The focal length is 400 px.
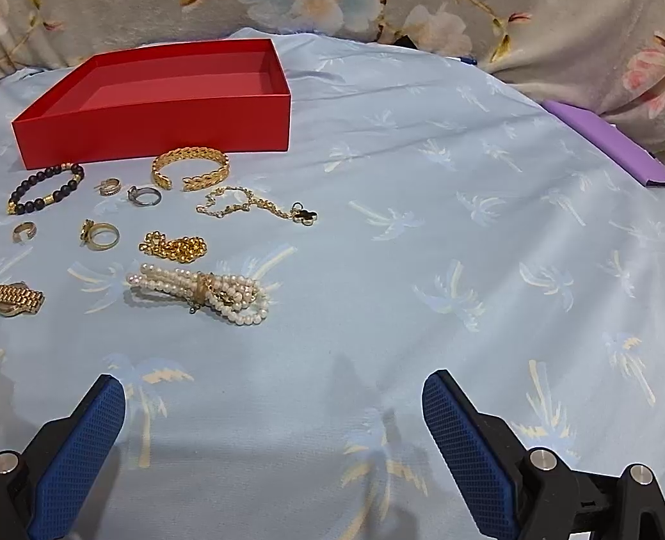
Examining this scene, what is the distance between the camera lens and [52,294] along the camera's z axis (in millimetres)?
173

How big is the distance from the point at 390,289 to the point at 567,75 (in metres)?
0.65

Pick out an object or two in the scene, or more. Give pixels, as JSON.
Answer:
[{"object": "pearl bracelet", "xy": [203, 292]}, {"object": "gold chain", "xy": [174, 247]}]

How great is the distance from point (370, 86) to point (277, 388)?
1.375 ft

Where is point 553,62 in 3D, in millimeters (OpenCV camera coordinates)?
(405, -358, 550)

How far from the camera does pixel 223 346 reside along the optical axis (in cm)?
16.8

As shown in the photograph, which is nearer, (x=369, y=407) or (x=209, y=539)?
(x=209, y=539)

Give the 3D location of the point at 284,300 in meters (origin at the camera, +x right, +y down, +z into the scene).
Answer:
(-0.023, 0.015, 0.194)

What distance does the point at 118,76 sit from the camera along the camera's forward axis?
429mm

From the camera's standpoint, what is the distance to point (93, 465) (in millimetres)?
79

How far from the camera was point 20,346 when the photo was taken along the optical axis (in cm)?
14.5

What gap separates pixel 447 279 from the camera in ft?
0.72

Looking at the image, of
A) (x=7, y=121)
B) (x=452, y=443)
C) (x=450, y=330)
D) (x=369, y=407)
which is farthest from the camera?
(x=7, y=121)

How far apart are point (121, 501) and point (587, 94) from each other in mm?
849

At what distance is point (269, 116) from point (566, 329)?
0.26 meters

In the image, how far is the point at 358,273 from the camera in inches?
8.45

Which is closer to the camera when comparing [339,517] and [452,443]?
[452,443]

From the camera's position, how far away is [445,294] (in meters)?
0.21
